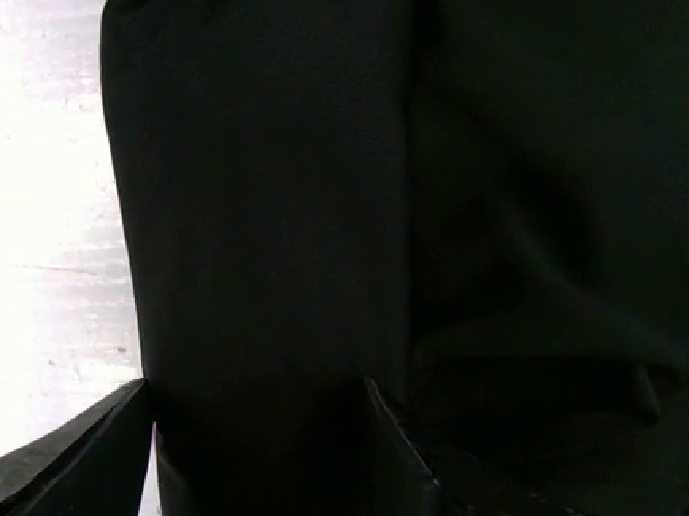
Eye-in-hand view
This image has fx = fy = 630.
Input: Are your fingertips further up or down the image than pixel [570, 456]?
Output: up
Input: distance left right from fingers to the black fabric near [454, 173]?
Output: right by 4.8 centimetres
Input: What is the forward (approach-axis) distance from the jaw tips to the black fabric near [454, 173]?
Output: 4.2 centimetres
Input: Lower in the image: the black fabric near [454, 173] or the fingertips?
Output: the fingertips
